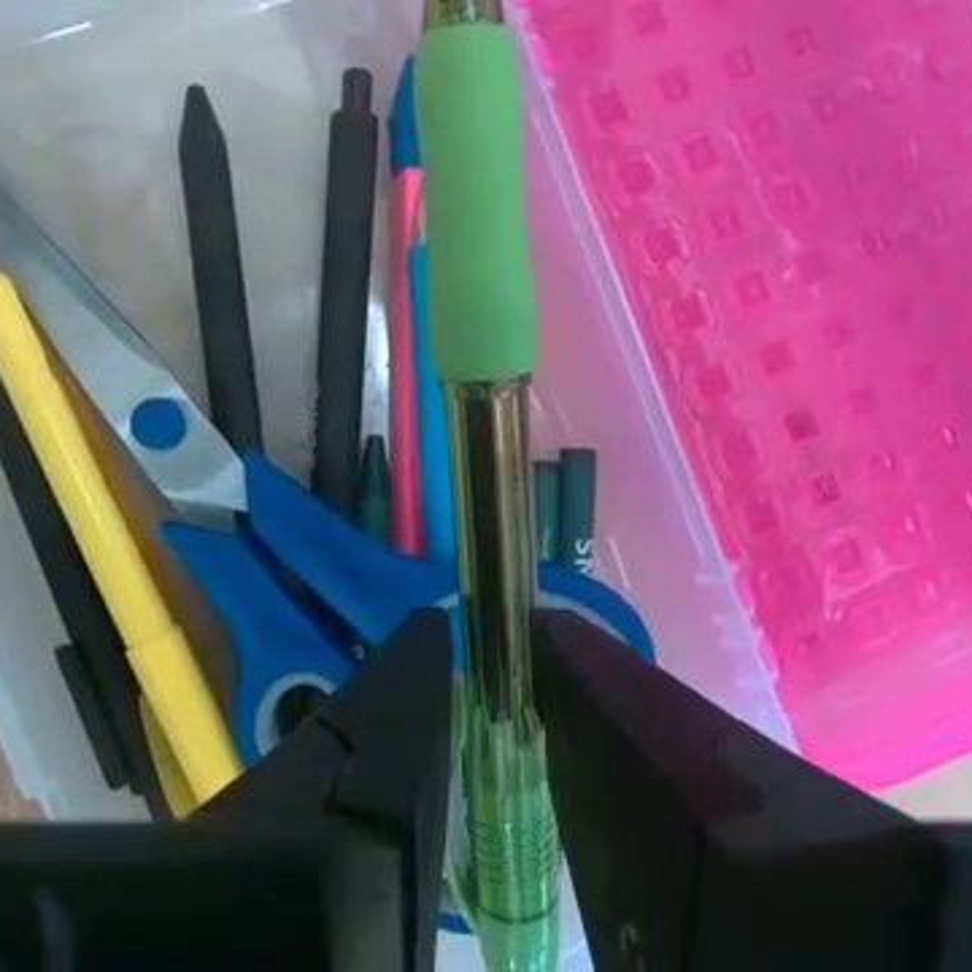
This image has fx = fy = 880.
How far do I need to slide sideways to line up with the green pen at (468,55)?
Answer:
Maybe 0.004 meters to the left.
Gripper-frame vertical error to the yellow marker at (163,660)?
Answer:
The gripper should go 0.032 meters down.
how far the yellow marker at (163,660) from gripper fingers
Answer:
About 0.080 meters from the yellow marker at (163,660).
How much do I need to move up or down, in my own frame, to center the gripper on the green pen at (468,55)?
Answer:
Looks like 0.066 meters up.
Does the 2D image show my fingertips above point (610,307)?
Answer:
No.
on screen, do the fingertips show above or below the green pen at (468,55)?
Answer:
The fingertips appear below the green pen at (468,55) in the photo.
